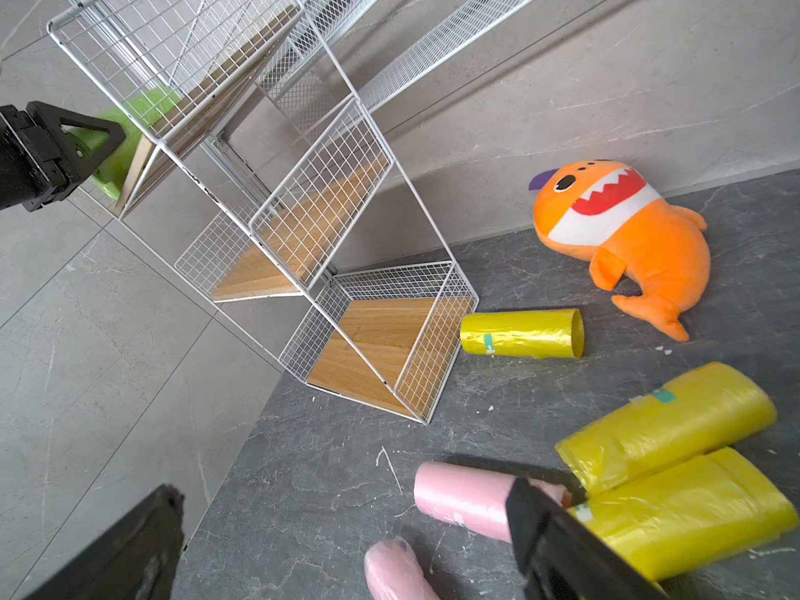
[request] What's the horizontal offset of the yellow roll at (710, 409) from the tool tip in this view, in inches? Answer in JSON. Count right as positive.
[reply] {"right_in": 10}
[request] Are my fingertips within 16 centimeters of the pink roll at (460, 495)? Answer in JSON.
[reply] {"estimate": false}
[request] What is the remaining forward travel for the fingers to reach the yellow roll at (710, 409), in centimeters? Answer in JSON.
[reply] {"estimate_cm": 13}
